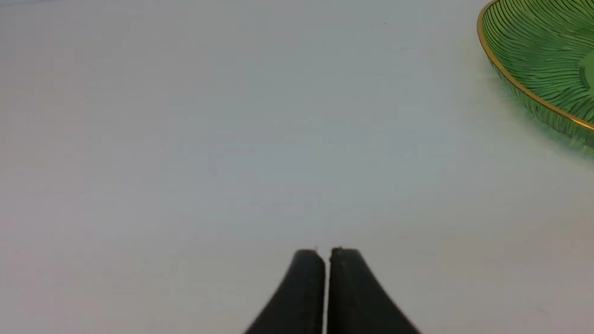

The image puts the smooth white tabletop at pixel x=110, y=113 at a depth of 45.1 cm.
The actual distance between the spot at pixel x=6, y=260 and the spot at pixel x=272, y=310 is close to 31.8 cm.
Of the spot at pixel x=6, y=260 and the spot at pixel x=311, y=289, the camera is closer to the spot at pixel x=311, y=289.
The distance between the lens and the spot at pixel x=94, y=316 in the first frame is 31.2 cm.
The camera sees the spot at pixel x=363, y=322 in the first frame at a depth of 8.5 cm.
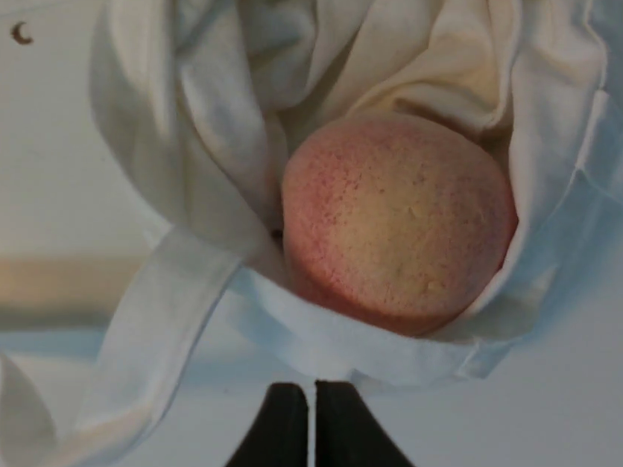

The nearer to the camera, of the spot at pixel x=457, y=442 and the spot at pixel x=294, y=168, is the spot at pixel x=294, y=168.
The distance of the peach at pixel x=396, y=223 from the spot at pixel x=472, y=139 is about 5.4 cm.
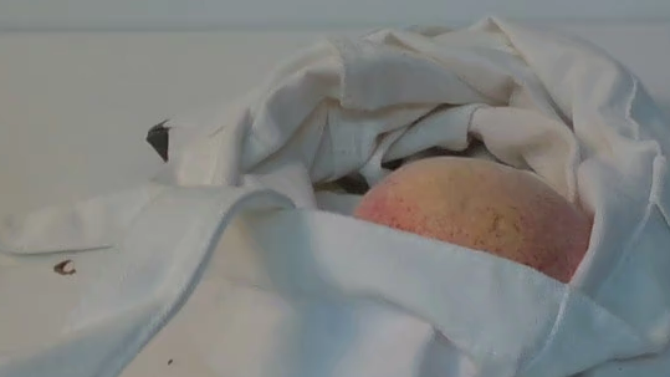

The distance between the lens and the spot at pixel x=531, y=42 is 41.0 cm.
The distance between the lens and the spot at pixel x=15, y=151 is 50.3 cm.
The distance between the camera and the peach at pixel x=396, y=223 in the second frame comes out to 20.7 cm.
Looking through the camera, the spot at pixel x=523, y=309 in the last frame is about 28.3 cm away.
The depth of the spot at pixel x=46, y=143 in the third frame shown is 50.7 cm.
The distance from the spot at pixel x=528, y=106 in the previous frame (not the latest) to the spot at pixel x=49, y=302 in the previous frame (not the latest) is 19.9 cm.
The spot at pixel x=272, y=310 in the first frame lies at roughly 8.8 cm from the camera.
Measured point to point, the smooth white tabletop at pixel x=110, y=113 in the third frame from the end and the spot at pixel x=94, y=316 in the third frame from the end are 19.4 cm apart.
